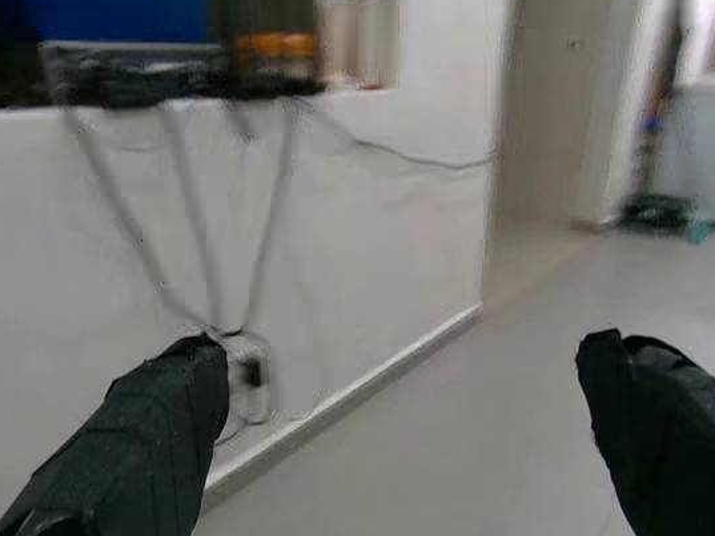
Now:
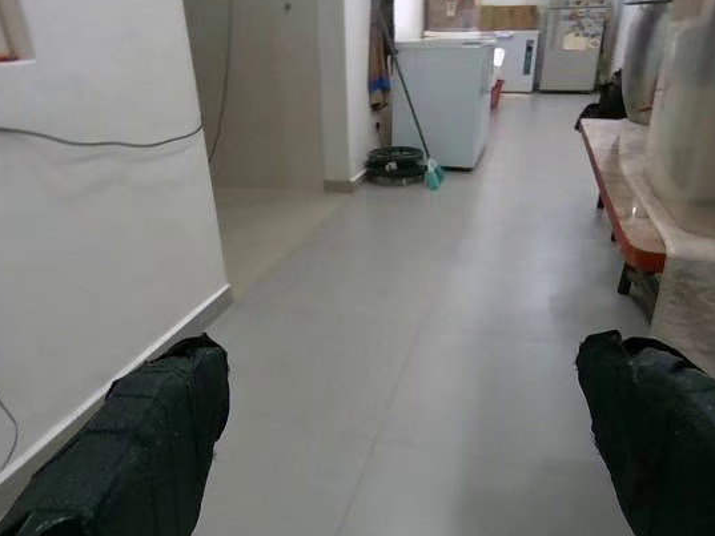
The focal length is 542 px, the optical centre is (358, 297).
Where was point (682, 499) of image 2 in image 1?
on the gripper
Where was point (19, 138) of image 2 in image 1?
[373, 152]
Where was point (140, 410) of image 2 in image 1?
on the gripper
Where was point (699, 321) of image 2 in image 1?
out of view
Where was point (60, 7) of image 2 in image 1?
[424, 47]
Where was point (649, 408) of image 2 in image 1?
on the gripper
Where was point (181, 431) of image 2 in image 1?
on the gripper
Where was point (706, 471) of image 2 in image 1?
on the gripper
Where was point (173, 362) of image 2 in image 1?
on the gripper
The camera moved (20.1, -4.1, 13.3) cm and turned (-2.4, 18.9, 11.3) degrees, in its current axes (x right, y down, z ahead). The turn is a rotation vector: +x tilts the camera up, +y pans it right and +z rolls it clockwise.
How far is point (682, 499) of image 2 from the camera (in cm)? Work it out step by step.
In image 1: it moves with the camera, so can't triangulate
Estimated depth ≈ 7.2 cm
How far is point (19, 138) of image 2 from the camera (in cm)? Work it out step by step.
In image 1: (373, 152)
Lens distortion: small
With the camera's turn undone = (373, 152) rotated by (2.4, -18.9, -11.3) degrees = (155, 137)
Disparity in x = 155 - 19 = 136 px
Pixels from centre = 155 - 358 = -203 px
Depth = (focal length · move right - pixels from centre · move ahead) / disparity = (542 · 20.1 - (-203) · 13.3) / 136 = (10894.2 - (-2699.9)) / 136 = 13594.1 / 136 = 100.0 cm
